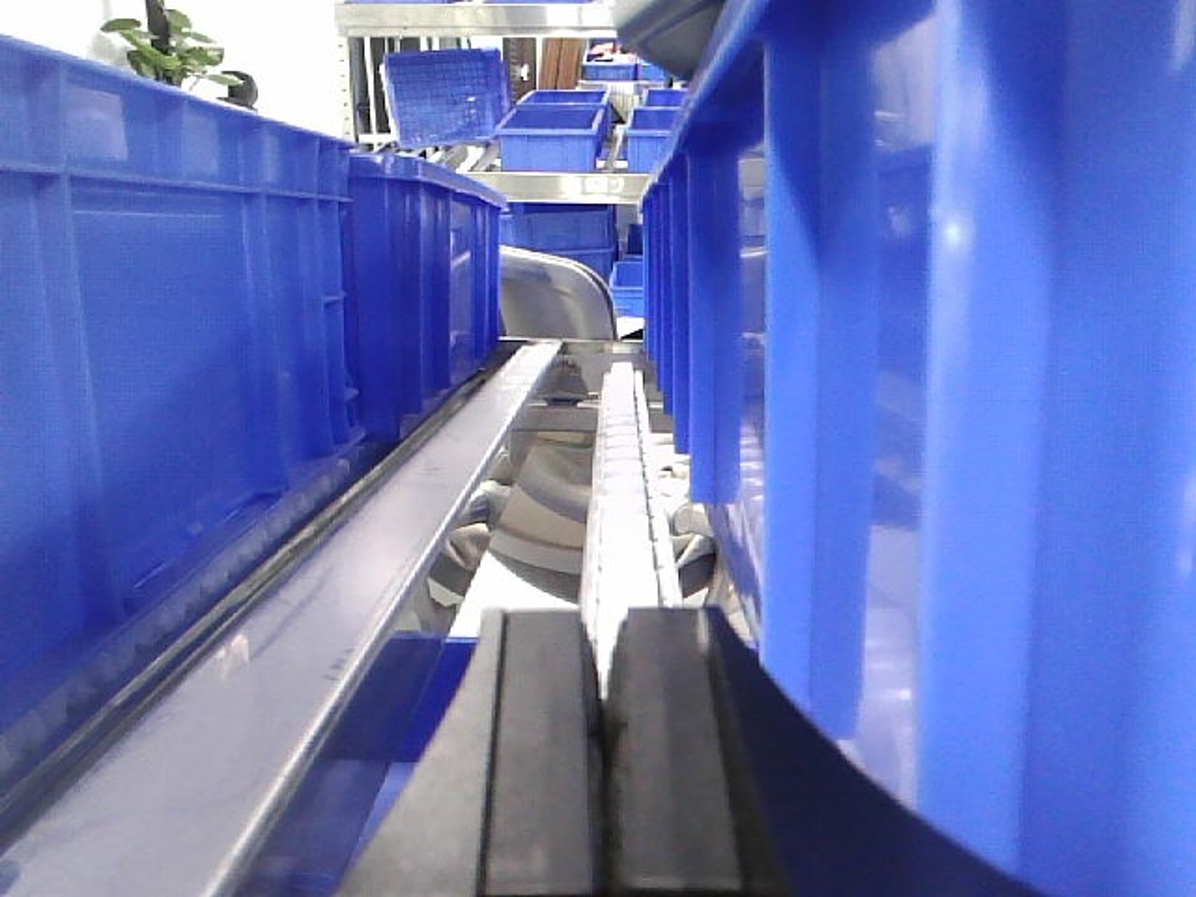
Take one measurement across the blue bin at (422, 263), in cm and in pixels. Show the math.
True size ≈ 17.0 cm
Edges: (415, 423), (427, 163)
Size in the image = √((427 − 415)² + (423 − 163)²) = 260 px
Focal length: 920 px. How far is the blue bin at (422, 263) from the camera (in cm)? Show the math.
Distance from the camera = focal length × true size ÷ size in the image = 920 × 17.0 ÷ 260 = 60.2 cm
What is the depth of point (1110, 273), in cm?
11.4
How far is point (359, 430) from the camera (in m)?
0.535
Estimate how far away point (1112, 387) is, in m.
0.118
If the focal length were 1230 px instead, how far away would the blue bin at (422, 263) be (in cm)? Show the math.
Distance from the camera = focal length × true size ÷ size in the image = 1230 × 17.0 ÷ 260 = 80.4 cm
